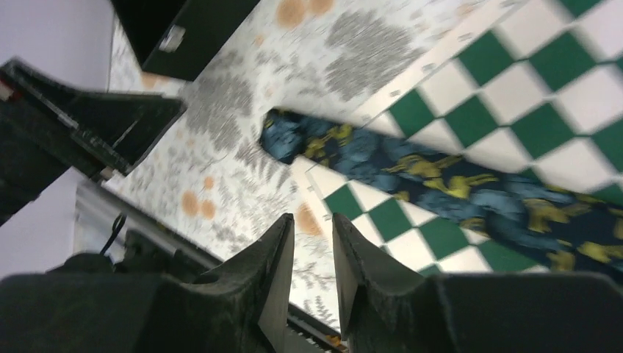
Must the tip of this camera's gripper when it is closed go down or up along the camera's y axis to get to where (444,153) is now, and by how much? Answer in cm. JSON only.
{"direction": "up", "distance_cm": 4.2}

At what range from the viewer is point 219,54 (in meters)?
0.423

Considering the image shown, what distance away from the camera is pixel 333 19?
333 millimetres

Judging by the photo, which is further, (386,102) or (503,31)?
(386,102)

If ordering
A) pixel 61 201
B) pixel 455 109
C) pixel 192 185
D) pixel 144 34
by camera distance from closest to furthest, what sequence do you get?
1. pixel 455 109
2. pixel 144 34
3. pixel 192 185
4. pixel 61 201

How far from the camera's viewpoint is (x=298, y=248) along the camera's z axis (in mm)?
381

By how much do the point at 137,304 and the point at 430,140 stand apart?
0.960 feet

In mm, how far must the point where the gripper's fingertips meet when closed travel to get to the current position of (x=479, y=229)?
187

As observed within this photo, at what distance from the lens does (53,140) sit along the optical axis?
0.223 m

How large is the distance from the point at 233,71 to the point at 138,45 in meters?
0.121

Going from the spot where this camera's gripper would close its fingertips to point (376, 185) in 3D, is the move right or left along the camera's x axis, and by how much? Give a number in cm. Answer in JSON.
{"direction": "right", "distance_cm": 6.2}

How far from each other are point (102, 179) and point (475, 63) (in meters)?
0.321

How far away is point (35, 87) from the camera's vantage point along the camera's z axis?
21.2 cm

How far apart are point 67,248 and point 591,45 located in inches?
35.94

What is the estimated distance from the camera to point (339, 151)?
331 mm

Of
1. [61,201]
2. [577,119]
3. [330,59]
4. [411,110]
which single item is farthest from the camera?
[61,201]

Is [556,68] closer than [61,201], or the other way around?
[556,68]

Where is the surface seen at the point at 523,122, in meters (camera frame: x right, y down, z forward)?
(0.169, -0.047, 0.254)

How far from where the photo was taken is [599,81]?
0.228 metres

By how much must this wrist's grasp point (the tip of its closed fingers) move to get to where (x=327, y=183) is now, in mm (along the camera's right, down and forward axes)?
(15, -15, 203)

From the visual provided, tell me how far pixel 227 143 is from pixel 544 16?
356 millimetres

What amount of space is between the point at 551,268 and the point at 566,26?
184 mm

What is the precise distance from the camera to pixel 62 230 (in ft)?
2.195

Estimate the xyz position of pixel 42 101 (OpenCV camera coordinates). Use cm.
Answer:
(-18.7, -5.4, 21.6)

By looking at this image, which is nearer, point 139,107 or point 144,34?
point 139,107

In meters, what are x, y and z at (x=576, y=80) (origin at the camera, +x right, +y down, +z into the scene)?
(0.196, -0.074, 0.235)

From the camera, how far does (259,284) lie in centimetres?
7.2
